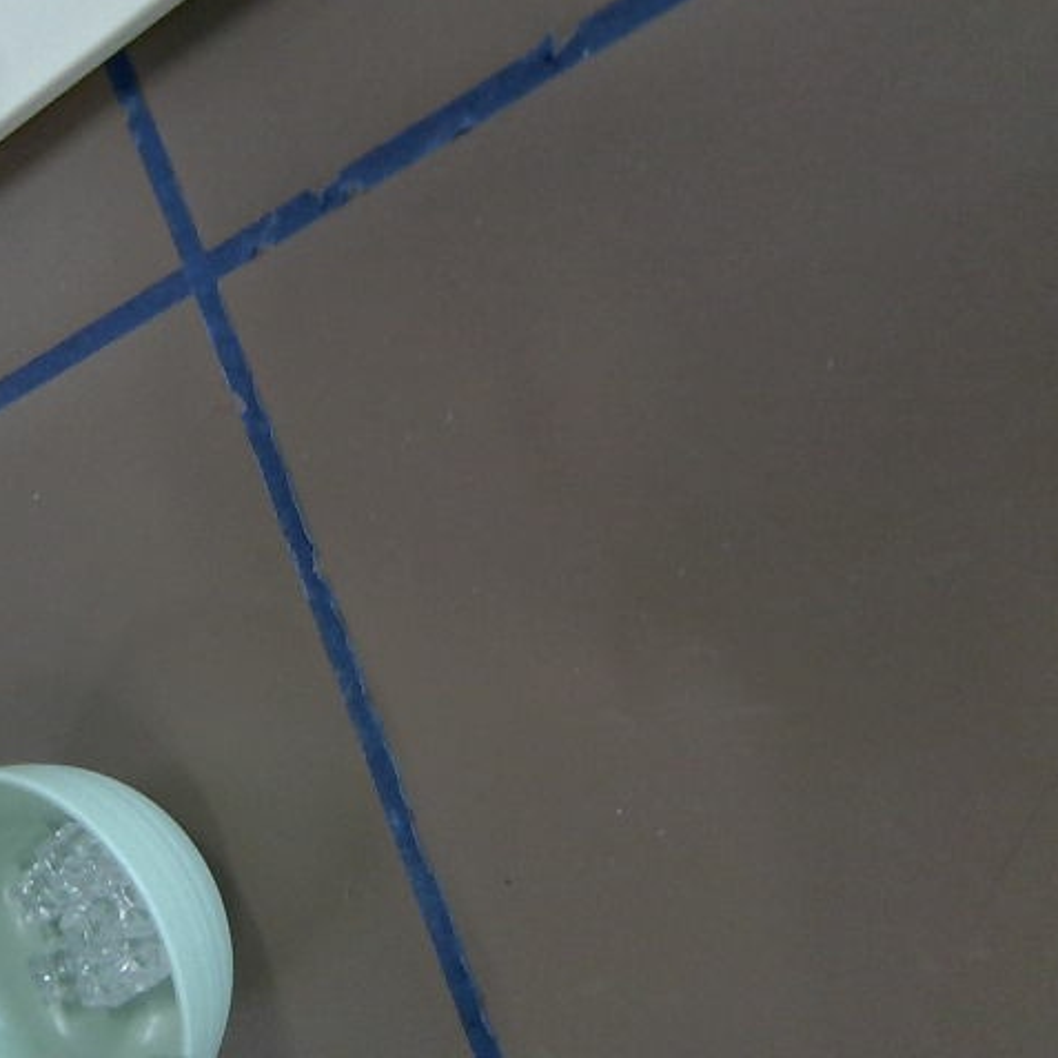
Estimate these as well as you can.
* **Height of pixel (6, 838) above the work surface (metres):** 0.02
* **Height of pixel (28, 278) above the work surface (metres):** 0.00
